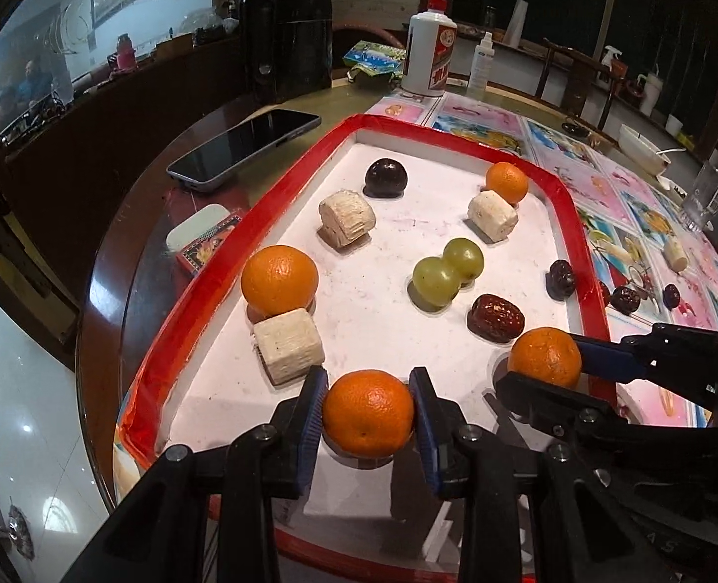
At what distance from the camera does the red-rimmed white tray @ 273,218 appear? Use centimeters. 17.4cm
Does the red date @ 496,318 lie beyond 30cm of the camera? no
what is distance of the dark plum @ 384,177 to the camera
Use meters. 0.198m
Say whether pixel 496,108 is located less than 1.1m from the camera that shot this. yes
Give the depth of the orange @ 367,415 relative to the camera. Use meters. 0.093m
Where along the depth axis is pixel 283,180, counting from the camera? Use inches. 6.9in
